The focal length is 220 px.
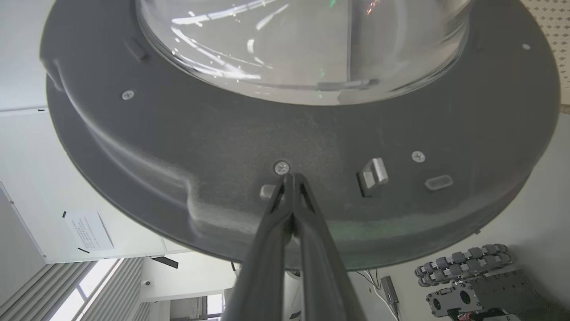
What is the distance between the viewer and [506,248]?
15.93 inches

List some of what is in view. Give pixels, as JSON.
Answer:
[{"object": "metal latch", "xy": [373, 175]}, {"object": "screw", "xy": [281, 168]}]

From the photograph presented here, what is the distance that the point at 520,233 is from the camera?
15.29 inches

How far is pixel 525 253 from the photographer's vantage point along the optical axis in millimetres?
376
